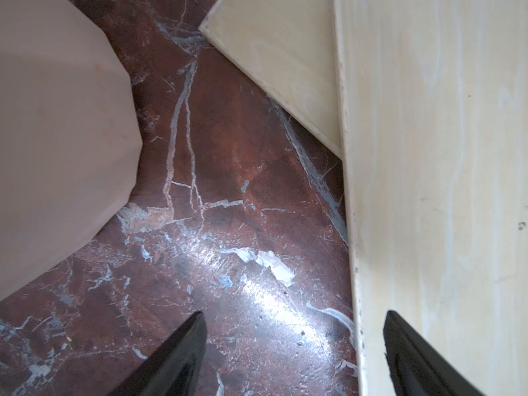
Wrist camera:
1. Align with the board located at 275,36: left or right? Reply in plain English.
I'd say left.
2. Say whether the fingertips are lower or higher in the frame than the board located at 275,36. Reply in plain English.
In the frame, the fingertips appear lower than the board located at 275,36.
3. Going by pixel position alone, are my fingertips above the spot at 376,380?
Yes.
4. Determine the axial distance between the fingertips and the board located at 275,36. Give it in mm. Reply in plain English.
Estimated 99 millimetres.
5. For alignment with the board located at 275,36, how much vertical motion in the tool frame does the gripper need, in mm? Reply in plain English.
Should be 109 millimetres up.
